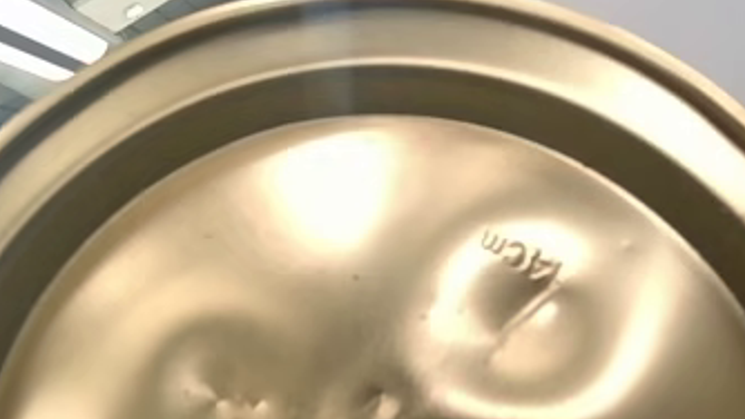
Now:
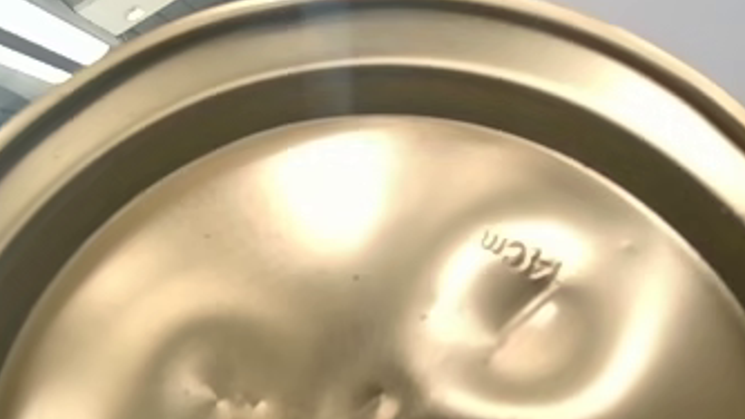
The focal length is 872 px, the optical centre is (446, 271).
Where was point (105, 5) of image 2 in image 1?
[105, 2]
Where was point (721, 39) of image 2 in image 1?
[721, 35]
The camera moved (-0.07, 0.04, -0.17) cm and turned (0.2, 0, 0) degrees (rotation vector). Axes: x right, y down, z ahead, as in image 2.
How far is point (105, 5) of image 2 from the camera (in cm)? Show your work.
In image 1: (105, 2)
Lens distortion: small
With the camera's turn undone = (105, 2) rotated by (-0.2, 0, 0) degrees = (105, 5)
Disparity in x = 105 - 105 = 0 px, too small to triangulate
Depth: about 346.4 cm
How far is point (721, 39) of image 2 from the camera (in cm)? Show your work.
In image 1: (721, 35)
Lens distortion: small
With the camera's turn undone = (721, 35) rotated by (-0.2, 0, 0) degrees = (721, 38)
Disparity in y = 38 - 39 = -1 px, too small to triangulate
Depth: about 44.6 cm
